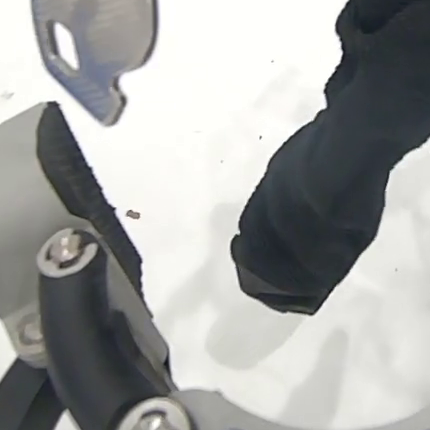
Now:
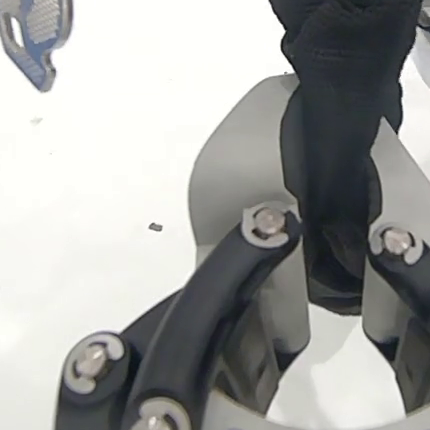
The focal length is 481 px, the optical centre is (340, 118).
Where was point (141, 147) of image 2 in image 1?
[118, 129]
